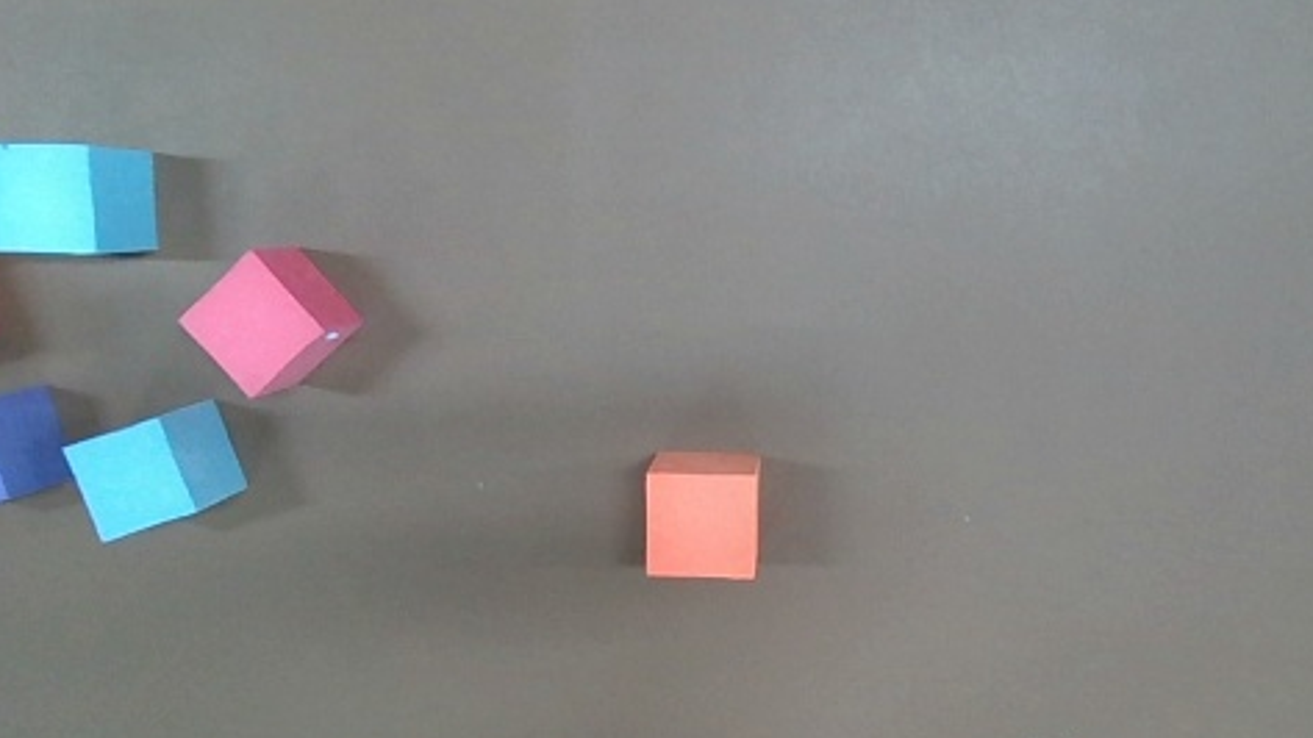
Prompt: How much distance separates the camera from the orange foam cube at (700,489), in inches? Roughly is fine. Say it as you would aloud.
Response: Twenty-four inches.

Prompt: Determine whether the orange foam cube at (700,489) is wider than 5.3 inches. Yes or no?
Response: No.

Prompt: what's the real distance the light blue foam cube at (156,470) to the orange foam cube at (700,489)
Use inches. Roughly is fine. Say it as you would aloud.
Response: Twelve inches.

